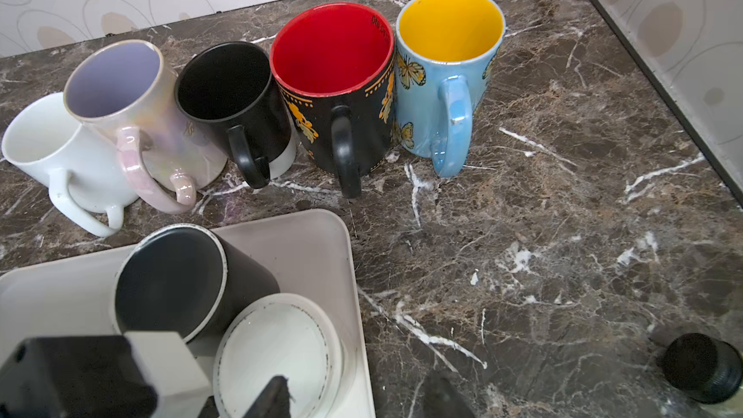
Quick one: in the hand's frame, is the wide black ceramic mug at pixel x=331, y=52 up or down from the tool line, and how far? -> 10.1 centimetres up
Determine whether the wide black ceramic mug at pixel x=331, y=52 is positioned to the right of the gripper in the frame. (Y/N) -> N
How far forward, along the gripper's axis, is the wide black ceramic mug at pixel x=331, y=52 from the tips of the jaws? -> 26.1 centimetres
